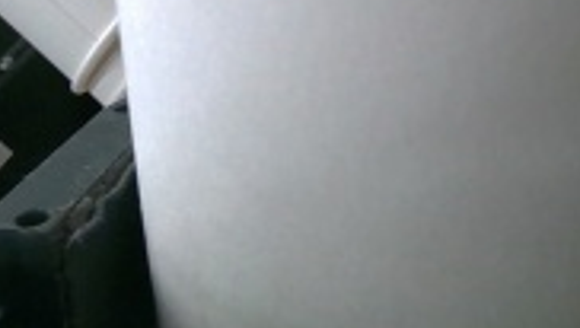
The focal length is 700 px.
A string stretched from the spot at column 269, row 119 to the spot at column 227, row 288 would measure 19 mm.
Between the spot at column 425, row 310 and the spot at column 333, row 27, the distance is 26 mm.
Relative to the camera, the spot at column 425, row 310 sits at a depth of 60 mm.
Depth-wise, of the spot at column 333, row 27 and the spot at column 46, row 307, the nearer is the spot at column 333, row 27.
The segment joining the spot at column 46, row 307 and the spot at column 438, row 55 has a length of 44 mm.
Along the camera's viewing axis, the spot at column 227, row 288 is 68 mm out.
